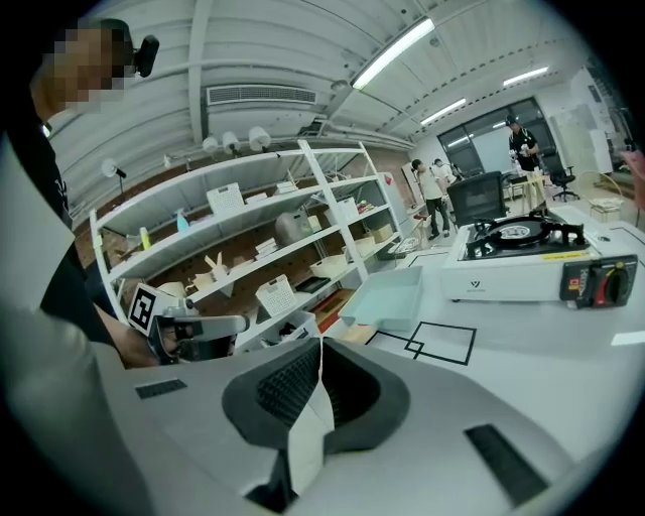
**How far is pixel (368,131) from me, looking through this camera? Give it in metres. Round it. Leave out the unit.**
2.3

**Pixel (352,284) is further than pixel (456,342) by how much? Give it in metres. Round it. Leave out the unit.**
2.0

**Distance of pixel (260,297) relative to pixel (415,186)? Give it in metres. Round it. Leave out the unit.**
4.5

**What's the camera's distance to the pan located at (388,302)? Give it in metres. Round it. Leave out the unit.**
0.3

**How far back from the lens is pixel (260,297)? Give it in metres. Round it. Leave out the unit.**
1.0

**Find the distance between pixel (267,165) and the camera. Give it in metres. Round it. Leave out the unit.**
1.3

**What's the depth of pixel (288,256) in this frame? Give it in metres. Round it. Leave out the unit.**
1.8

